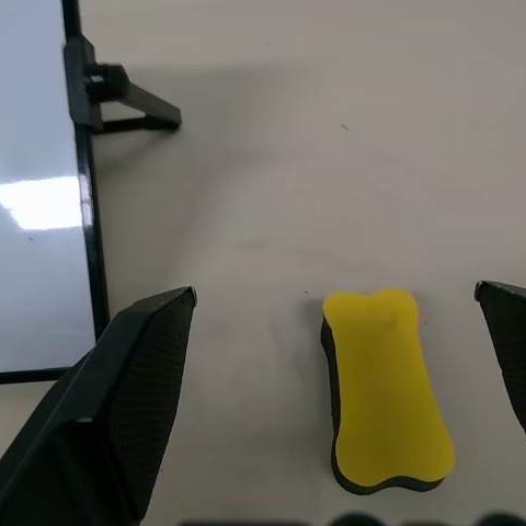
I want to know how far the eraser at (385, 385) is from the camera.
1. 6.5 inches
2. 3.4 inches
1
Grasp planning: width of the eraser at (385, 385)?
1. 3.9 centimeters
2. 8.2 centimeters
1
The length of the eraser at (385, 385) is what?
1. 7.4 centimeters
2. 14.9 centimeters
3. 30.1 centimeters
1
